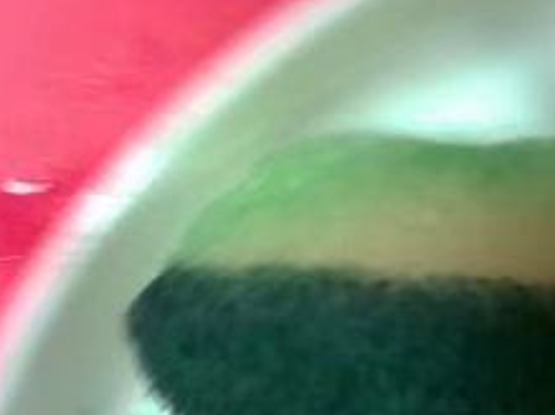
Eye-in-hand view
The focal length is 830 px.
The picture puts point (353,64) at a depth of 88 mm.
The distance from the camera to point (335,84) is 88 mm.
The distance from the camera to point (3,54) is 97 mm.
Judging by eye, point (39,24) is 96 mm from the camera.
Point (64,304) lies at roughly 99 mm from the camera.
Point (115,102) lies at roughly 97 mm from the camera.
distance from point (353,64) to point (335,84) is roughly 3 mm
The depth of point (300,158) is 86 mm.
